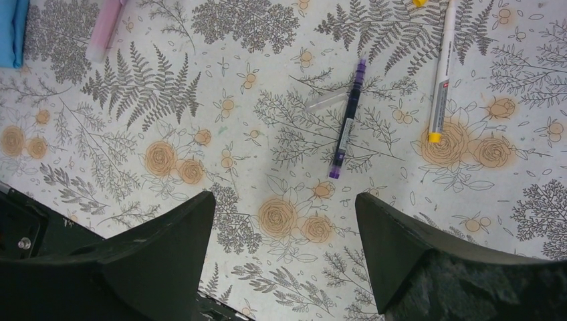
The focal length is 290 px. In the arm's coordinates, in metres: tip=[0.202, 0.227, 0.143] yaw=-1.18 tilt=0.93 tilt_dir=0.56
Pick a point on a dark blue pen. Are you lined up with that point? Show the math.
Dark blue pen: pixel (347, 122)
Where the gripper would land if lowered straight down: (317, 187)
Gap right in the picture ≈ 0.030 m
Gap up in the picture ≈ 0.061 m
Picture right, in the arm's axes = (cos(yaw), sin(yaw)) = (cos(-1.18), sin(-1.18)) = (0.381, -0.925)
Picture up, in the arm's axes = (-sin(yaw), cos(yaw)) = (0.925, 0.381)
Move = gap right × picture right + gap up × picture up = 0.030 × (0.381, -0.925) + 0.061 × (0.925, 0.381) = (0.068, -0.005) m
New position = tip + move = (0.202, 0.227) + (0.068, -0.005) = (0.270, 0.222) m
Distance to move = √(0.068² + (-0.005)²) = 0.068 m
Lined up (within 0.02 m)? 0.068 ≥ 0.02, so no
